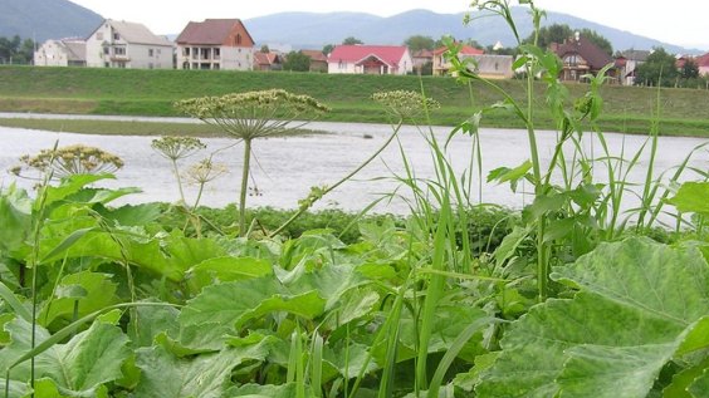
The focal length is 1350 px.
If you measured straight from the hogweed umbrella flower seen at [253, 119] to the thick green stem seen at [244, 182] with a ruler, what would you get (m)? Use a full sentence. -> The segment joining the hogweed umbrella flower seen at [253, 119] and the thick green stem seen at [244, 182] has a length of 0.197 m.
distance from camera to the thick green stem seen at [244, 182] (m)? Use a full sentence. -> Along the camera's viewing axis, the thick green stem seen at [244, 182] is 4.153 m out.
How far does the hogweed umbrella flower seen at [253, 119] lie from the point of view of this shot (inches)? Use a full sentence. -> The camera is separated from the hogweed umbrella flower seen at [253, 119] by 164.1 in.
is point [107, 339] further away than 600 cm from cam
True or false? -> false
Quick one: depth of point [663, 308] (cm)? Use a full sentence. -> Point [663, 308] appears at a camera distance of 386.7 cm.
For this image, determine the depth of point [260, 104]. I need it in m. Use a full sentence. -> In this image, the depth of point [260, 104] is roughly 4.159 m.
